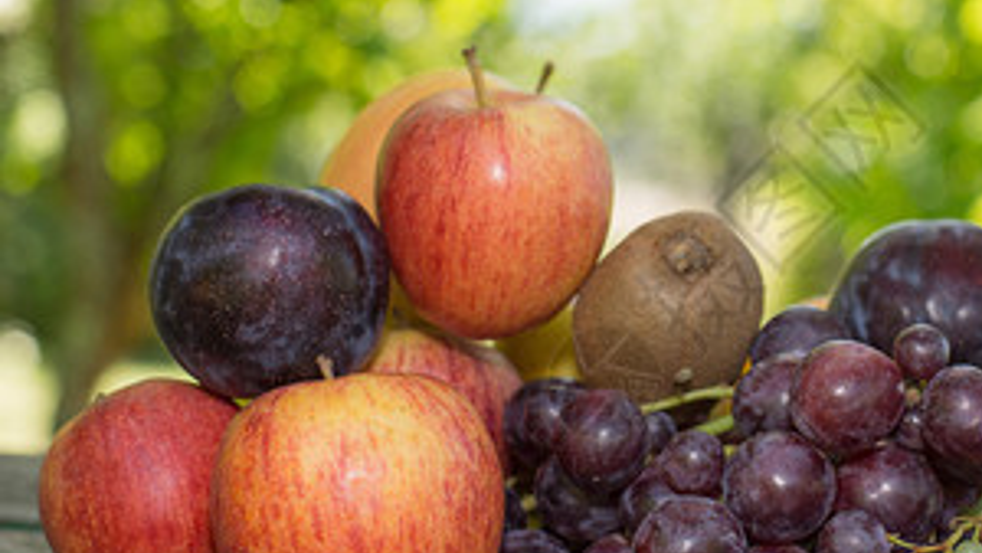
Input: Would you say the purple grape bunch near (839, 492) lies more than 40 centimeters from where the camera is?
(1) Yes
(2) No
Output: (1) Yes
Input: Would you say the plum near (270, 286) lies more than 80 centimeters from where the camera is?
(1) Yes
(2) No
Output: (2) No
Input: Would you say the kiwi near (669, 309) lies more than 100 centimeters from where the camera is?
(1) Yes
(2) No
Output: (2) No
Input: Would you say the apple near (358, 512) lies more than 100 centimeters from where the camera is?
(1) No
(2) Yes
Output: (1) No
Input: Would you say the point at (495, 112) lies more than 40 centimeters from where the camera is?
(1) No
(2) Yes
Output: (2) Yes
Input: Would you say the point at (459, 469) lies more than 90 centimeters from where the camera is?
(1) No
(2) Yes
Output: (1) No
